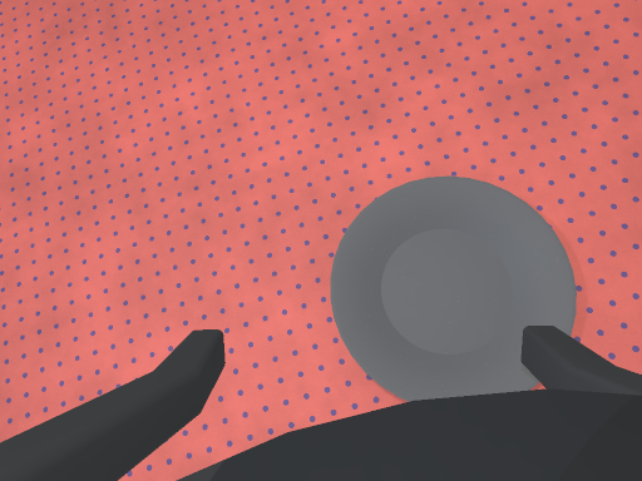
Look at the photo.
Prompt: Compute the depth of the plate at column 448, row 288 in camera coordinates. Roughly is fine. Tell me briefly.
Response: It's 0.30 m away.

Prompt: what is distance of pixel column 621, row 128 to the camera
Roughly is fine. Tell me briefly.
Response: Pixel column 621, row 128 sits about 0.31 m away.

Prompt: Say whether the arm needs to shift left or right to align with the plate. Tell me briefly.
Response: Confirmed: right.

